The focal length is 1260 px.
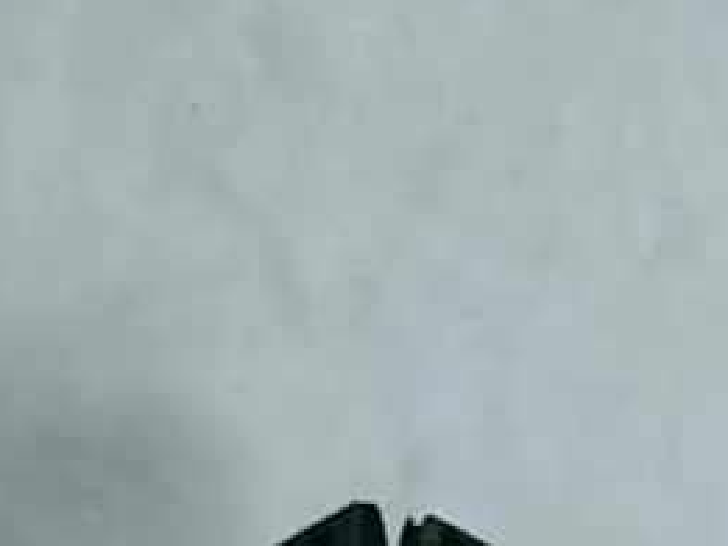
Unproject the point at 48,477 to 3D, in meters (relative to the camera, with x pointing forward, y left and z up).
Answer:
(0.151, 0.037, -0.024)

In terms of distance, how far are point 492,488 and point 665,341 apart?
36 mm

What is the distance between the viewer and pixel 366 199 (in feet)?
0.567

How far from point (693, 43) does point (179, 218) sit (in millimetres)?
86

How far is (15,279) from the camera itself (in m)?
0.155

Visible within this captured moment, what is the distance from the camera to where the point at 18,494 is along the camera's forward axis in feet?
0.490

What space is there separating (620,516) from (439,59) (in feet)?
0.228

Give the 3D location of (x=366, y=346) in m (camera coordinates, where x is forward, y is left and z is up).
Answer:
(0.168, 0.000, -0.010)

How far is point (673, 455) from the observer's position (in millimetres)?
181

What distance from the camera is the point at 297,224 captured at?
16.8 centimetres

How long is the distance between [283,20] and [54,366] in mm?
56

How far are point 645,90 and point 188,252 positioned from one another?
7.5 cm

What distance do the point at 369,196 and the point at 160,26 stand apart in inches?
1.35

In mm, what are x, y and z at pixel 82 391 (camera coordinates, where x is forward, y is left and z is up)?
(155, 34, -14)

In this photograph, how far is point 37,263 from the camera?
0.156m

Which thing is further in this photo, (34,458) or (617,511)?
(617,511)

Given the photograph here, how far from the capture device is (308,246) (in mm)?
168

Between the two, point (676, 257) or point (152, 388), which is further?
point (676, 257)

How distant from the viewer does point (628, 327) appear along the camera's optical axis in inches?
7.18

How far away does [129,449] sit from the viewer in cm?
15.5
